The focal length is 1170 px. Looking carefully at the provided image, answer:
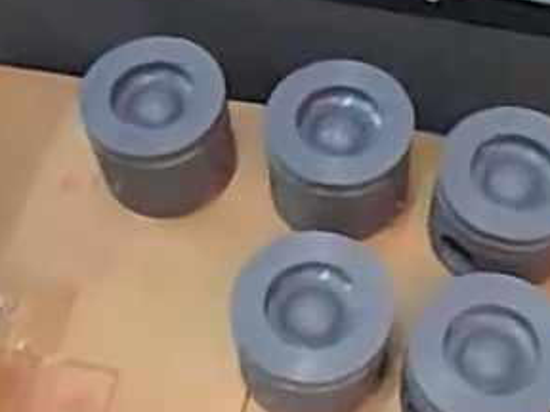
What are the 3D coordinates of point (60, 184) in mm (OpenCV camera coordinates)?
(-142, -15, 785)

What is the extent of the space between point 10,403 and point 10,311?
0.057 m

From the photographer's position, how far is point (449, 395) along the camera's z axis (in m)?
0.639

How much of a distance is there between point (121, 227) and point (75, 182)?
4.6 cm

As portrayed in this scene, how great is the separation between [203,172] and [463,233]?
0.592ft

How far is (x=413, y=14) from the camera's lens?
0.701 metres

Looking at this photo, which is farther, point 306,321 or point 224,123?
point 224,123

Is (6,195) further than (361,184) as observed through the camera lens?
Yes

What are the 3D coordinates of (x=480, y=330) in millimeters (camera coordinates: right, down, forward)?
(114, 69, 649)

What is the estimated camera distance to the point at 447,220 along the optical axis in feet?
2.272

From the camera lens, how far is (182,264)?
2.495 ft

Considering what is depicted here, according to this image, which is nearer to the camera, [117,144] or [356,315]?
[356,315]

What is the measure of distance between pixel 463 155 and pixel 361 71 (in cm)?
8.9

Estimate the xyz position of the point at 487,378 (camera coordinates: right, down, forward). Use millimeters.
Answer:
(117, 95, 643)

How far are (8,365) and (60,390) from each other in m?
0.036

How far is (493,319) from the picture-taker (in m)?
0.648

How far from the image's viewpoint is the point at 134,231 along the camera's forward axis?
0.772m

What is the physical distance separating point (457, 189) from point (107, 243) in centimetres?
23.4

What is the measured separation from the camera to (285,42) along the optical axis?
753 millimetres

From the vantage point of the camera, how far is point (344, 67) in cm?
72.2

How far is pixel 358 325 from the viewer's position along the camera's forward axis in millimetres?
654
